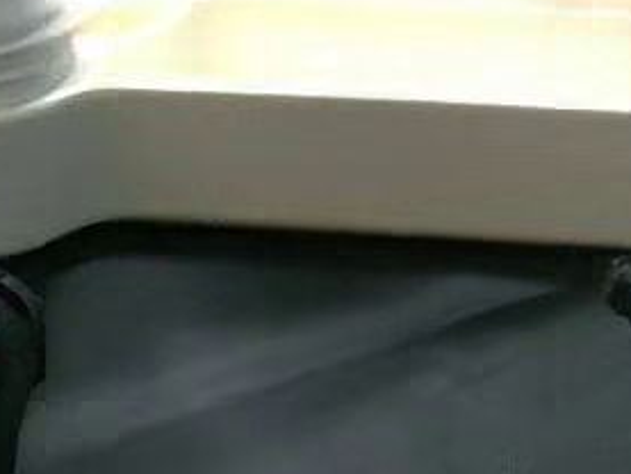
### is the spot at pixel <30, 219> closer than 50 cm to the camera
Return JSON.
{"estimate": true}

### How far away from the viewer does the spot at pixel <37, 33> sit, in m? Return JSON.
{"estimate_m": 0.181}

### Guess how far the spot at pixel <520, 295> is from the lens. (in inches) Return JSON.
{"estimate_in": 7.8}

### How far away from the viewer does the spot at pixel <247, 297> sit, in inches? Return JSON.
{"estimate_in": 7.6}

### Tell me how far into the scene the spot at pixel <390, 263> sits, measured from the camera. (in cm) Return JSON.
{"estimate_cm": 20.6}

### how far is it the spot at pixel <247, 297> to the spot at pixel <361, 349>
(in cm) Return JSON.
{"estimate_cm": 2.7}

